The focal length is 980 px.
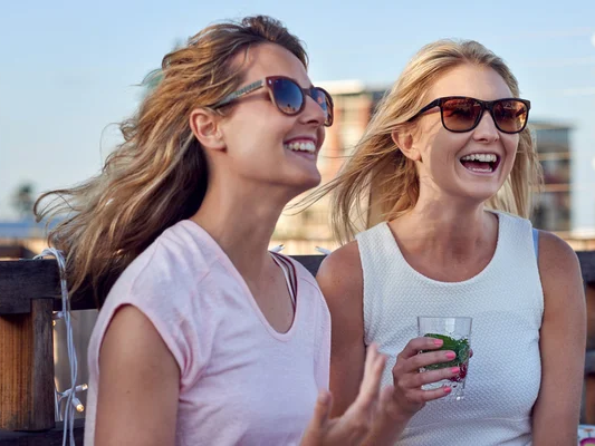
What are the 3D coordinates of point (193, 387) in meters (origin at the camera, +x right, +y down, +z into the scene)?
(-0.22, 0.35, 2.07)

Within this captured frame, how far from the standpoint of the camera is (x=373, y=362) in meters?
1.81

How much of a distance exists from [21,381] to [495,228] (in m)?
1.48

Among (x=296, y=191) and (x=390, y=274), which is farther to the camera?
(x=390, y=274)

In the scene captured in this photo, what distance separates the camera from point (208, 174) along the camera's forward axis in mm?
2329

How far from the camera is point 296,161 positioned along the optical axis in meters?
2.18

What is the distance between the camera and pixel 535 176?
3229 millimetres

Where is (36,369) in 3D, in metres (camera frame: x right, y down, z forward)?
(-0.62, 0.35, 2.36)

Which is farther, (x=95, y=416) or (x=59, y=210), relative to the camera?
(x=59, y=210)

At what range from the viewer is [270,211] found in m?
2.25

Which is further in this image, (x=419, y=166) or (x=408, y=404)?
(x=419, y=166)

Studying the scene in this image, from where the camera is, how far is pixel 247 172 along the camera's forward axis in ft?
7.18

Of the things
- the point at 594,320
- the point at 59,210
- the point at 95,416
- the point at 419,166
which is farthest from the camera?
the point at 594,320

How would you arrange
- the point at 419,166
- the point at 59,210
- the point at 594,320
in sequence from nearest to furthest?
the point at 59,210
the point at 419,166
the point at 594,320

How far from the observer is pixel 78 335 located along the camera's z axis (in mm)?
5625

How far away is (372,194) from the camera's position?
125 inches

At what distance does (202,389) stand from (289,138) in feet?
1.91

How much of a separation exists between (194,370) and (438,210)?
1.12 meters

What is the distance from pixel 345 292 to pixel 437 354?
573 mm

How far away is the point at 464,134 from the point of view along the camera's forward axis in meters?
2.74

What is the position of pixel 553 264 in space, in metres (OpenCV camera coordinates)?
(0.76, 0.12, 2.92)

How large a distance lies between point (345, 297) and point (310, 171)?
2.34 ft

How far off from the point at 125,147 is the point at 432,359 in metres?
0.89
